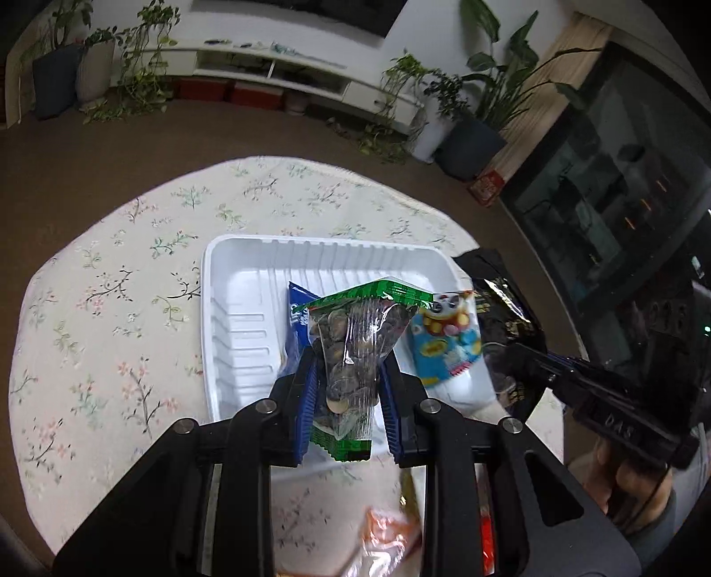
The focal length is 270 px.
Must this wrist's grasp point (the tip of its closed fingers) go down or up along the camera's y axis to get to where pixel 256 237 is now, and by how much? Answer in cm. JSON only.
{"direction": "up", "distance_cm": 8.0}

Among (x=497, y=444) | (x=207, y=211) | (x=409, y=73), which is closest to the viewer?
(x=497, y=444)

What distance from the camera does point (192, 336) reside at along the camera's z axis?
0.673 feet

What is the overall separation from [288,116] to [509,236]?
186.1 centimetres

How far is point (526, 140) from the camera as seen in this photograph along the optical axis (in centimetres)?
176.4

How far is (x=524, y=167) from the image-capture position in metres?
2.067

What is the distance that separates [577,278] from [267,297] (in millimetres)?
2600

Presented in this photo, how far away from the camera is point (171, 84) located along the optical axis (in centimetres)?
108.0

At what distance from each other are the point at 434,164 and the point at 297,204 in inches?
79.10

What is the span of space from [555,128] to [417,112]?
4.797ft

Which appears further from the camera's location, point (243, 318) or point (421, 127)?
point (421, 127)

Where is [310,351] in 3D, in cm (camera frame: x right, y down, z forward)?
(-1.7, 3.0, 12.3)

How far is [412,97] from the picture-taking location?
4.942 feet

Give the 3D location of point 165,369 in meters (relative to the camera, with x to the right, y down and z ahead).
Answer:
(-0.147, 0.068, 0.179)

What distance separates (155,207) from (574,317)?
2.638 m

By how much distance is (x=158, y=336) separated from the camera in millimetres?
191

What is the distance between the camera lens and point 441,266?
1.111ft

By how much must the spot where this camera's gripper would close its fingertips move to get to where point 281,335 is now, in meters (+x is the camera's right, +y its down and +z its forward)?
(-0.060, 0.011, 0.116)

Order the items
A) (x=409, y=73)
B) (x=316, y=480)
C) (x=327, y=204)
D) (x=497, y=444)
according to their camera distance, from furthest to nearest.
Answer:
(x=409, y=73) → (x=327, y=204) → (x=316, y=480) → (x=497, y=444)

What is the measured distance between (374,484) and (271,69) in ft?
5.918

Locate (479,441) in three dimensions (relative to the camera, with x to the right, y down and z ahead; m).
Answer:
(0.039, 0.046, 0.064)

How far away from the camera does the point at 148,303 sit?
200 mm

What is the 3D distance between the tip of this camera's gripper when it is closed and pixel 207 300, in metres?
0.130

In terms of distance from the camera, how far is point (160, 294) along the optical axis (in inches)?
8.27

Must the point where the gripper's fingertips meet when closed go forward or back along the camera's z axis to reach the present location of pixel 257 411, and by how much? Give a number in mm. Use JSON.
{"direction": "back", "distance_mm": 56}

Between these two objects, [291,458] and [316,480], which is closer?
[291,458]

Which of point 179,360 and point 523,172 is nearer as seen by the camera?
point 179,360
